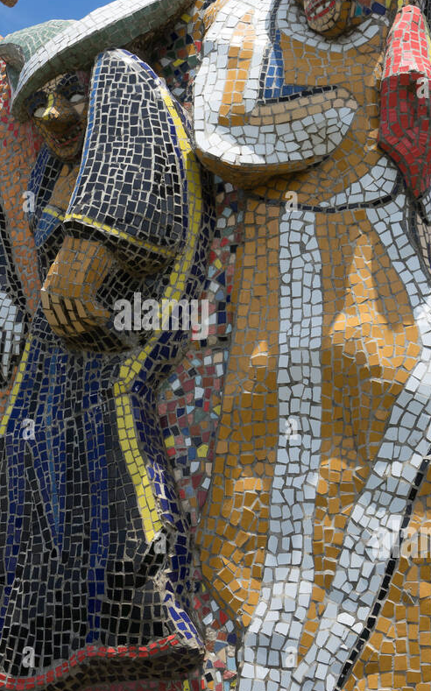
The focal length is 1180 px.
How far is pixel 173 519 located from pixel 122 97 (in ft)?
7.06

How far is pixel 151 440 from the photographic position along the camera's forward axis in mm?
5671

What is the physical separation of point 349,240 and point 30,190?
1903 mm

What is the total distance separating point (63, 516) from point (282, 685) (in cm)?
134

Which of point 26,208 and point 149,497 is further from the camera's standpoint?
point 26,208

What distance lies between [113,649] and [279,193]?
233 cm

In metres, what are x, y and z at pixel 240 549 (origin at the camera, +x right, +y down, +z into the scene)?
(0.11, 0.94, 5.42)

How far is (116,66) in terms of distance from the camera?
6.08 metres

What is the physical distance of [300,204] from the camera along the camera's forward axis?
5.77 m

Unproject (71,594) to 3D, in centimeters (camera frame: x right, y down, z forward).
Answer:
(-68, 118, 554)

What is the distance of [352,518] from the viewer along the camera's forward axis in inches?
208

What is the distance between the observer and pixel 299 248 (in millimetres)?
5702

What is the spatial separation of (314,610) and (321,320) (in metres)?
1.33

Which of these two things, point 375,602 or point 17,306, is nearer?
point 375,602

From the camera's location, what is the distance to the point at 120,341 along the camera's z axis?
19.2 ft

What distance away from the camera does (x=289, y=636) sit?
5.22 metres

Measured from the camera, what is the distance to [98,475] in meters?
5.65

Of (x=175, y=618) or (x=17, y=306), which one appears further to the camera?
(x=17, y=306)

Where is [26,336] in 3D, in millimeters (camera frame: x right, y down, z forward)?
(-1004, -47, 6227)

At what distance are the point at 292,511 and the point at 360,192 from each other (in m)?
1.57

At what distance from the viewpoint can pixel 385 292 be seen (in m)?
5.58
